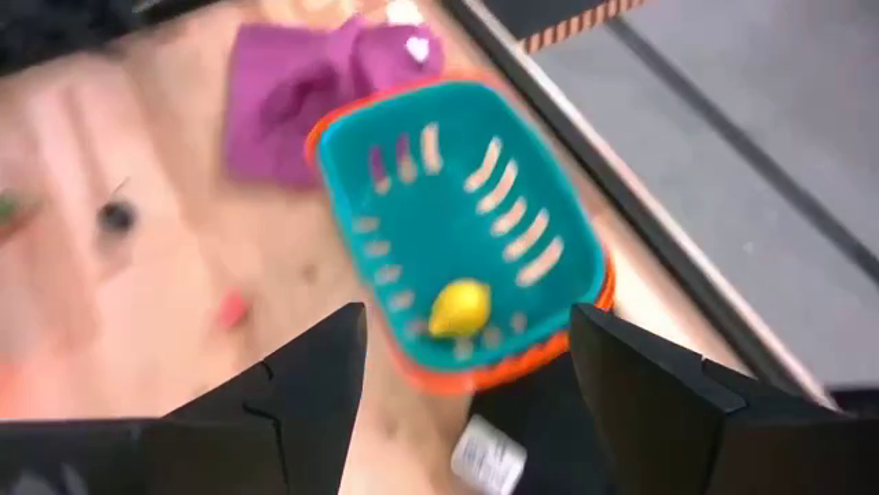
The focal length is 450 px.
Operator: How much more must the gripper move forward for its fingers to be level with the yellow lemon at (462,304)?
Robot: 232 millimetres.
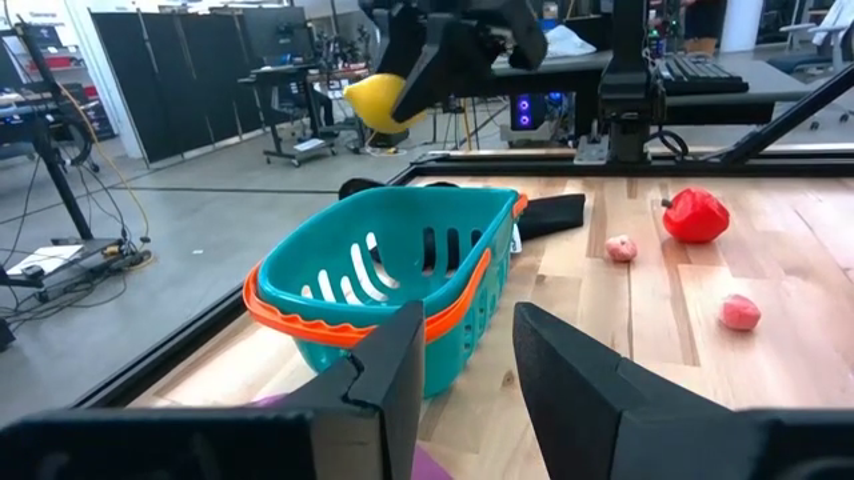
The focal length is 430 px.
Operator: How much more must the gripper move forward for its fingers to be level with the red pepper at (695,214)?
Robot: 341 millimetres.
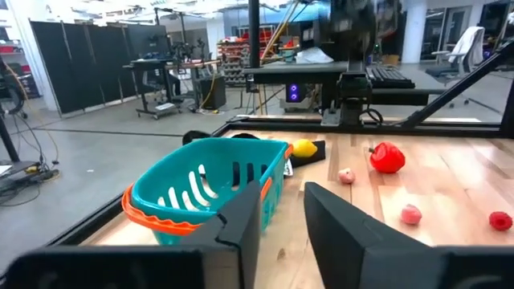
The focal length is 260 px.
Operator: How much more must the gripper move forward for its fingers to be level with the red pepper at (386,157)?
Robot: 355 millimetres.
